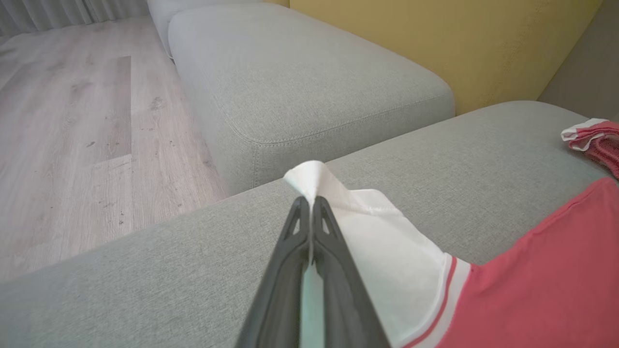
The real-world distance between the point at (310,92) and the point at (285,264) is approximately 17.2 inches.
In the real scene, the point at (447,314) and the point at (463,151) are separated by 9.2 inches, point to point.
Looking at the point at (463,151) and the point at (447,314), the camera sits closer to the point at (447,314).
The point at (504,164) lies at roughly 11.3 inches from the camera.
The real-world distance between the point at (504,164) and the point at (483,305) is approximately 8.1 inches.
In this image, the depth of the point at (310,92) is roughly 18.0 inches.
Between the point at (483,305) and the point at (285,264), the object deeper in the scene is the point at (483,305).
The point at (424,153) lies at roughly 12.3 inches from the camera.
